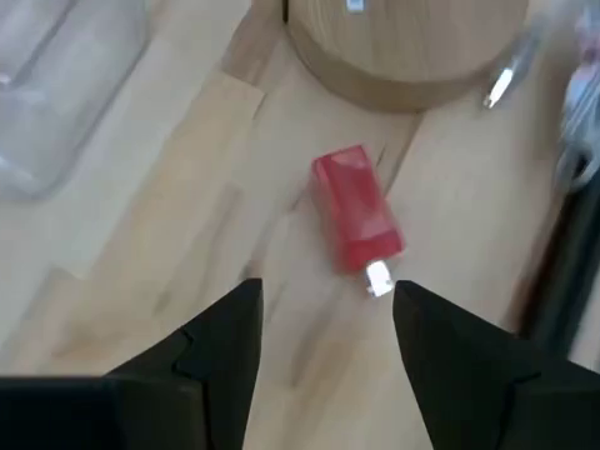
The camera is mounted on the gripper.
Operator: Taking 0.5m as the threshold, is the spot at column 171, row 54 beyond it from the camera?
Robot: no
